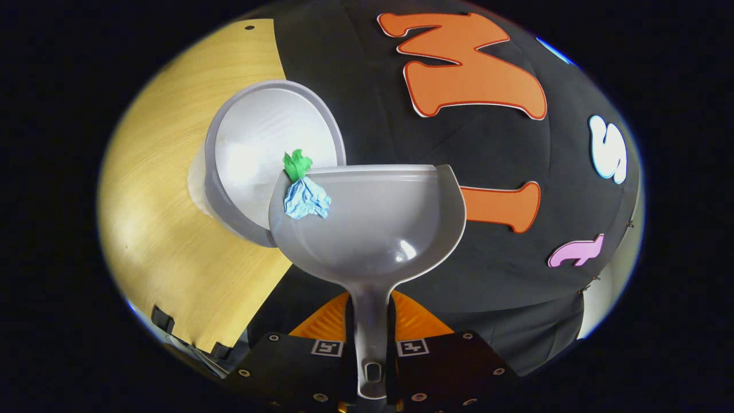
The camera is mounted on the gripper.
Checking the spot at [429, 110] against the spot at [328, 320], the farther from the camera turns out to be the spot at [429, 110].
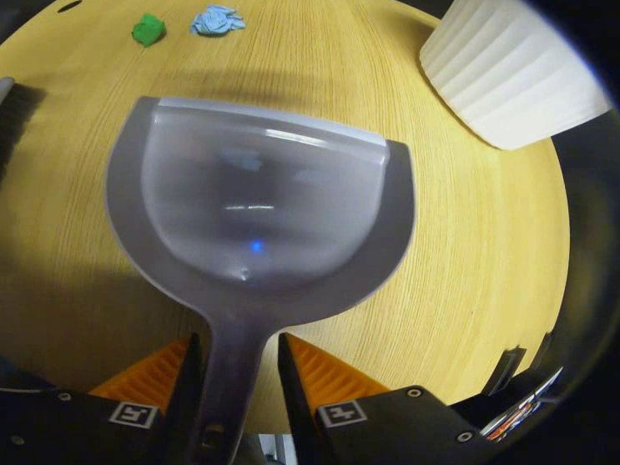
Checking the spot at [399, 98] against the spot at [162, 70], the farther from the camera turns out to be the spot at [399, 98].
